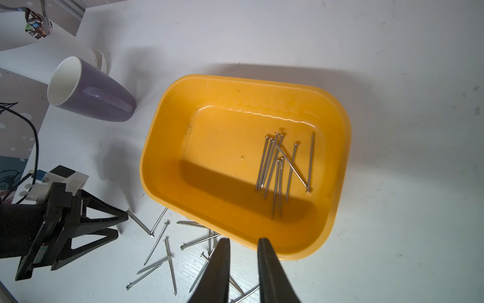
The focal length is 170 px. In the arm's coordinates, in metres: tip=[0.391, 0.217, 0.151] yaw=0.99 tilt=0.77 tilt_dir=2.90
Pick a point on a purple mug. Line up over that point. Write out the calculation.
Purple mug: pixel (83, 91)
Going straight down, the gripper lands at: (276, 218)
Error right in the picture ~ -0.273 m
Error up in the picture ~ 0.170 m
Picture right, in the arm's axes = (cos(yaw), sin(yaw)) = (cos(0.99), sin(0.99)) = (0.549, 0.836)
Picture up, in the arm's axes = (-sin(yaw), cos(yaw)) = (-0.836, 0.549)
Move = error right * picture right + error up * picture up = -0.273 * (0.549, 0.836) + 0.170 * (-0.836, 0.549) = (-0.292, -0.135) m
Goal = tip + move = (0.391, 0.217) + (-0.292, -0.135) = (0.099, 0.082) m
Length of the move = sqrt((-0.292)**2 + (-0.135)**2) = 0.322 m
Lined up already (within 0.02 m)? 0.322 >= 0.02, so no
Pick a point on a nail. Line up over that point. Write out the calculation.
Nail: pixel (167, 222)
Going straight down, the gripper lands at: (276, 218)
Error right in the picture ~ -0.177 m
Error up in the picture ~ -0.013 m
Picture right, in the arm's axes = (cos(yaw), sin(yaw)) = (cos(0.99), sin(0.99)) = (0.549, 0.836)
Picture up, in the arm's axes = (-sin(yaw), cos(yaw)) = (-0.836, 0.549)
Move = error right * picture right + error up * picture up = -0.177 * (0.549, 0.836) + (-0.013) * (-0.836, 0.549) = (-0.086, -0.155) m
Goal = tip + move = (0.391, 0.217) + (-0.086, -0.155) = (0.305, 0.062) m
Length of the move = sqrt((-0.086)**2 + (-0.155)**2) = 0.177 m
Lined up already (within 0.02 m)? 0.177 >= 0.02, so no
